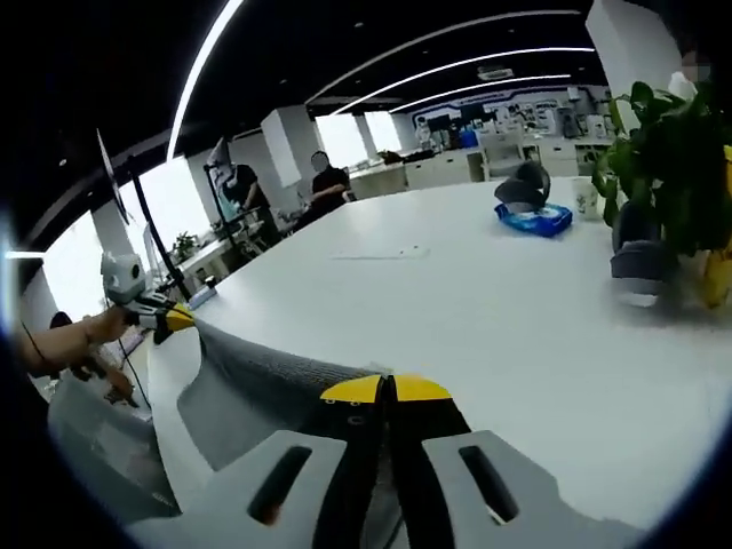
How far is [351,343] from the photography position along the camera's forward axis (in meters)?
0.303

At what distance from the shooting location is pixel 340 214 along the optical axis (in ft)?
3.608

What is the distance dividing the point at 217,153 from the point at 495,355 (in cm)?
225.0

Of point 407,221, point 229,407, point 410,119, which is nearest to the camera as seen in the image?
point 229,407

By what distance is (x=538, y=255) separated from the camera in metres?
0.333

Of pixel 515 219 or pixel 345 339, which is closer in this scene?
pixel 345 339

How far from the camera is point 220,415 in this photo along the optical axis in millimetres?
222

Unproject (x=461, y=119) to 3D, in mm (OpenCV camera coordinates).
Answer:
(1976, -3539, 4832)

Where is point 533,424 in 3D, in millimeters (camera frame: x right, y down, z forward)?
(124, 128, 133)

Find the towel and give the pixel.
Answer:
[257,378]

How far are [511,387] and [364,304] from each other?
25.1cm

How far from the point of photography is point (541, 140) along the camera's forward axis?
1831mm

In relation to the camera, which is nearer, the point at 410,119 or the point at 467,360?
the point at 467,360

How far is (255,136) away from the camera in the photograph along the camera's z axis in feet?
13.616

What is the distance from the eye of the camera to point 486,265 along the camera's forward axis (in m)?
0.360

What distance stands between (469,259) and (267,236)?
2.474m

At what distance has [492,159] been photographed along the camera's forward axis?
2194 mm

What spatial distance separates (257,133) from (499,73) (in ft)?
19.309
